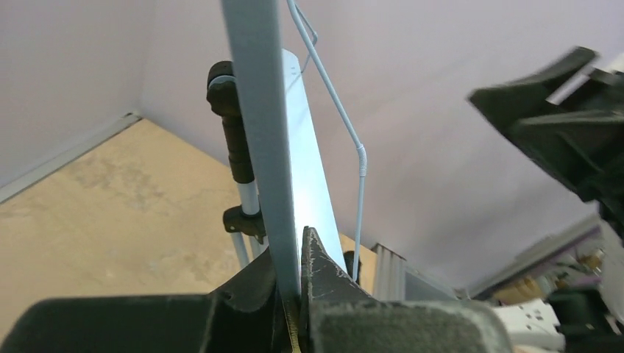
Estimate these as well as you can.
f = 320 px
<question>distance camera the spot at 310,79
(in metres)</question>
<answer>0.669 m</answer>
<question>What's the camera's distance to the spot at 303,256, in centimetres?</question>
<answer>10.2 cm</answer>
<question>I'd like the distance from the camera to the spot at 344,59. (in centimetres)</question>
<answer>63.3 cm</answer>
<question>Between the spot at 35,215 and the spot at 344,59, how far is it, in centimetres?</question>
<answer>61.5 cm</answer>
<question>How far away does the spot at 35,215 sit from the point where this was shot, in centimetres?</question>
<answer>52.1 cm</answer>
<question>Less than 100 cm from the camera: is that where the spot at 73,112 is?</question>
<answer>yes</answer>
